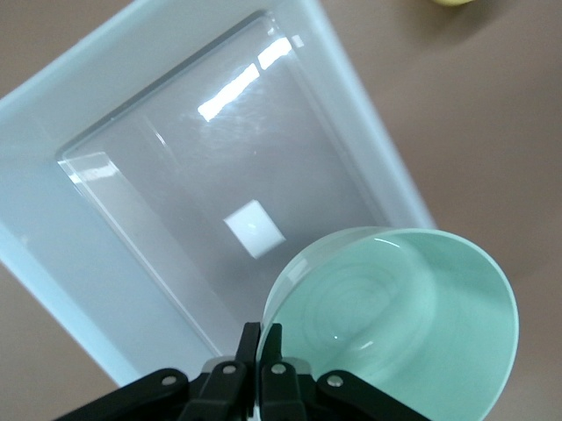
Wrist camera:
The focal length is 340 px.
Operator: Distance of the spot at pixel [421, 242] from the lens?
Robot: 0.18 meters
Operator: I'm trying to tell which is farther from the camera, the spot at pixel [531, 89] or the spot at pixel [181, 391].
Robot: the spot at pixel [531, 89]
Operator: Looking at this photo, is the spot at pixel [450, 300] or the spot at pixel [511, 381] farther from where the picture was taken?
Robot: the spot at pixel [511, 381]
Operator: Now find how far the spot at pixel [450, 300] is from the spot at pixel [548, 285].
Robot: 0.23 meters
